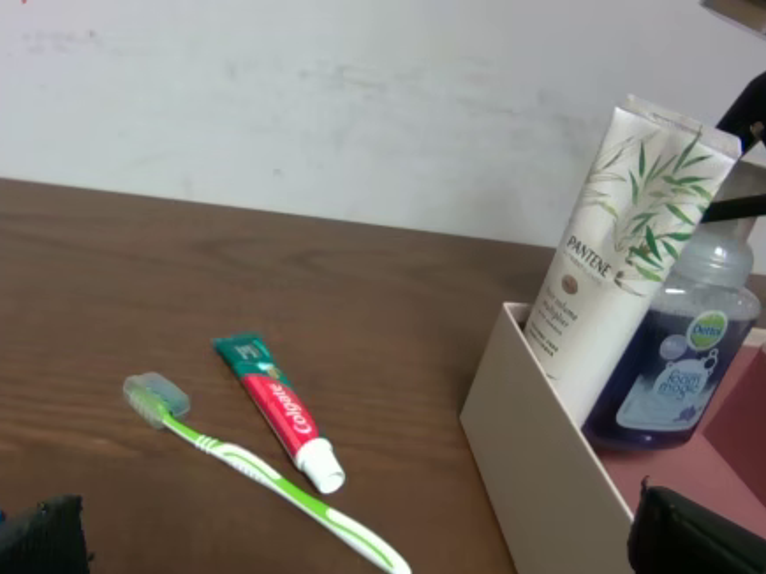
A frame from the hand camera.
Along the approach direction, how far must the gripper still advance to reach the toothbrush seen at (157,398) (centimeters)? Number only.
20.0
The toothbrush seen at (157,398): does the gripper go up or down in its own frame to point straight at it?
down
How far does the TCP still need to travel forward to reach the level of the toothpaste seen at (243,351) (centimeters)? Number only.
25.6
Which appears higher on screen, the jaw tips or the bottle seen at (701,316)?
the bottle seen at (701,316)
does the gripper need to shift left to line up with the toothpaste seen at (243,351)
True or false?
true
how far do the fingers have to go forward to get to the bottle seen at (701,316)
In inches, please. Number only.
7.5
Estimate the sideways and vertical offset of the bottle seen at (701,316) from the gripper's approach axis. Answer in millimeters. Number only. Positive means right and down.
[181, 54]
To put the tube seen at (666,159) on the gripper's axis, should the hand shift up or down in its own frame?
up
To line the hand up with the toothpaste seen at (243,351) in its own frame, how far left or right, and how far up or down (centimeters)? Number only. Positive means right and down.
[-6.8, 11.2]
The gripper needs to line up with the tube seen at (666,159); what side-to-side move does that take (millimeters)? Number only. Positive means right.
133
